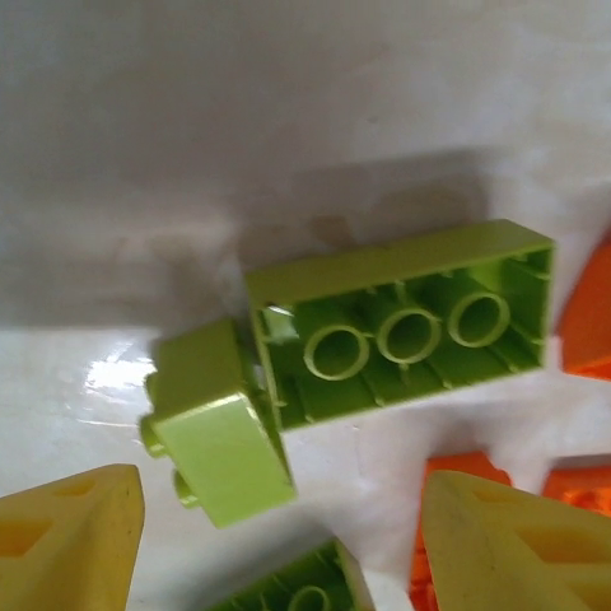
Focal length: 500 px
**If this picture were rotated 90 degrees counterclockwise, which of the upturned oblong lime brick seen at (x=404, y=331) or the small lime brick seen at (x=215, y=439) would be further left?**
the upturned oblong lime brick

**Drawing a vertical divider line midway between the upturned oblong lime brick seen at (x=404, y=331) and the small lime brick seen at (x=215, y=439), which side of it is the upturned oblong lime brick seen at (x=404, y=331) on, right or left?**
right

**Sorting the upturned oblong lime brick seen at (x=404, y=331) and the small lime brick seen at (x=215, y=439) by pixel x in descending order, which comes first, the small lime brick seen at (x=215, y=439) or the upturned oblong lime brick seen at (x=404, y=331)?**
the upturned oblong lime brick

